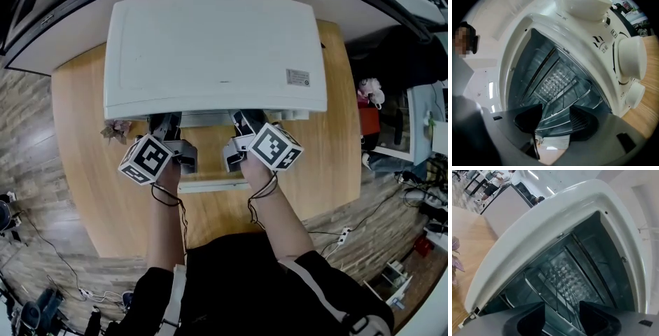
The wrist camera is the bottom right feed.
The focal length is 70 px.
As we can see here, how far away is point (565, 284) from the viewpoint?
0.296 m

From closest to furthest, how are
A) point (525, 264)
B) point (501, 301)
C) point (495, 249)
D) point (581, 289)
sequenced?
point (495, 249) → point (525, 264) → point (501, 301) → point (581, 289)

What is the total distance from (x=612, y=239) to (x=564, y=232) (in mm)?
49

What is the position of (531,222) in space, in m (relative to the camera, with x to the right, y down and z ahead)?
(-0.016, -0.021, 0.048)

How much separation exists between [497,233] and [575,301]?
1.794ft

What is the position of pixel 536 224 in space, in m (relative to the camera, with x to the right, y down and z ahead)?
(-0.013, -0.020, 0.048)

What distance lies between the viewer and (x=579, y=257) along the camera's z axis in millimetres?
235

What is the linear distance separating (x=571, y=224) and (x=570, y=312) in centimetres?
36.9

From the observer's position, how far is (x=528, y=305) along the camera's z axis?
0.063 meters

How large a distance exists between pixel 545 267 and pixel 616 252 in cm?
26.1

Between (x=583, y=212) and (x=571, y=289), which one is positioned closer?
(x=583, y=212)

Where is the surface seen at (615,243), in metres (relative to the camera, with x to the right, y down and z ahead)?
(0.059, -0.012, 0.060)

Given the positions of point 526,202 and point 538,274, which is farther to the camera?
point 526,202

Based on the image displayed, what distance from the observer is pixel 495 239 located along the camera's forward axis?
0.317 m

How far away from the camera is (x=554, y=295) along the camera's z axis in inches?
10.76

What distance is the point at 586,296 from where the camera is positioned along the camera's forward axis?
11.50 inches

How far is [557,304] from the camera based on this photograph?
0.259 m

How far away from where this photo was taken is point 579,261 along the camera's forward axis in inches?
9.37

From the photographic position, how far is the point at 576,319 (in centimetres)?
24.2

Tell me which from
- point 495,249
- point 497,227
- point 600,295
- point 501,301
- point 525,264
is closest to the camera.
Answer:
point 495,249

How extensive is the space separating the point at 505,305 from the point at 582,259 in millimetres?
246

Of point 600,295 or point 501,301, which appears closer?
point 501,301

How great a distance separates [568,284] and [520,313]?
0.281 metres
